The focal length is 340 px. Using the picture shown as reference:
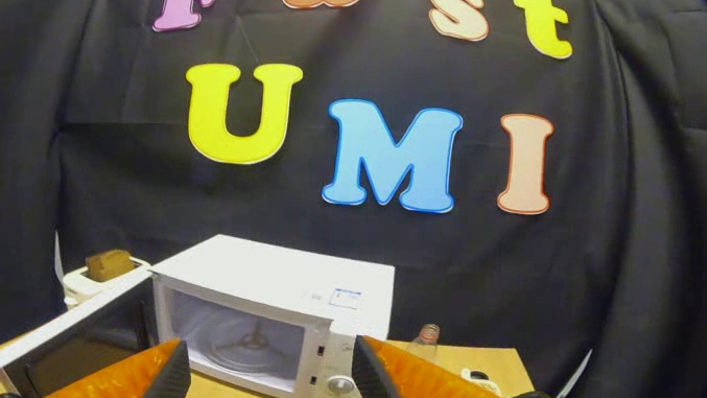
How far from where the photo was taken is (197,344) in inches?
20.25

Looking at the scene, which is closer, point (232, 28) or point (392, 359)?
point (392, 359)

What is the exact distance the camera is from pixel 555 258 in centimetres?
85.0

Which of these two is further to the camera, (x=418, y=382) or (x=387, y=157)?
(x=387, y=157)

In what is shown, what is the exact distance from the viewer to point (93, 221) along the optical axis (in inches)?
31.52

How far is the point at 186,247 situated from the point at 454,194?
0.774 m

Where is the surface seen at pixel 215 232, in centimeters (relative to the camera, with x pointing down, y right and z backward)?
(10.8, -38.5, -88.1)

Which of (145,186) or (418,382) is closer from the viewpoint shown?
(418,382)

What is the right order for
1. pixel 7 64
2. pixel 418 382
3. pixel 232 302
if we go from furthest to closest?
1. pixel 7 64
2. pixel 232 302
3. pixel 418 382

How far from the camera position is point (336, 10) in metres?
0.804

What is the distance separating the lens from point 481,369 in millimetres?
654

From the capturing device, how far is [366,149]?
0.854m

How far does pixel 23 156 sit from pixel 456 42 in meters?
1.405

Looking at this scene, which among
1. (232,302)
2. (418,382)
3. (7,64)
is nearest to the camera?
(418,382)

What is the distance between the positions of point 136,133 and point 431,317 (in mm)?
1048

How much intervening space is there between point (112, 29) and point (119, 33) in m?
0.043

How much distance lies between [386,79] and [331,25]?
0.230 metres

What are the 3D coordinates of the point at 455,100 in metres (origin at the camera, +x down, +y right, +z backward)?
(-0.290, 0.285, -0.839)

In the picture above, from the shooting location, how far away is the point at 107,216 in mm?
815

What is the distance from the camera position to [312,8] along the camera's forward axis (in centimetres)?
80.4

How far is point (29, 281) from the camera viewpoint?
0.691m

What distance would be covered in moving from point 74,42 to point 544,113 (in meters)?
1.540

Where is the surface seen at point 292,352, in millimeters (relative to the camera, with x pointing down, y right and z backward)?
(303, -92, -522)
